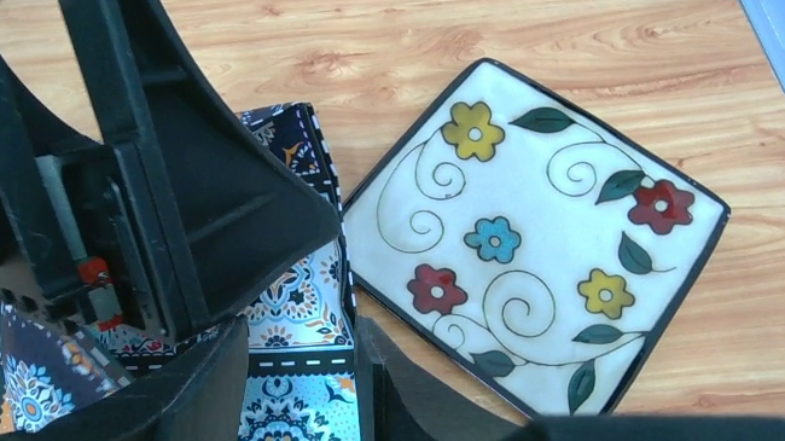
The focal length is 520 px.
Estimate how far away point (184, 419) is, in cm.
8.1
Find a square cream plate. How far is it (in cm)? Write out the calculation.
Location: (536, 231)
Endpoints: (386, 154), (663, 331)
Span in pixels = √((663 - 386)² + (331 - 154)²) = 329 px
True span ≈ 21.3 cm
Distance from the camera = focal length × true span / span in pixels = 520 × 21.3 / 329 = 33.7 cm
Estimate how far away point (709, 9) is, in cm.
43.6
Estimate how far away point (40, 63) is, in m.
0.43
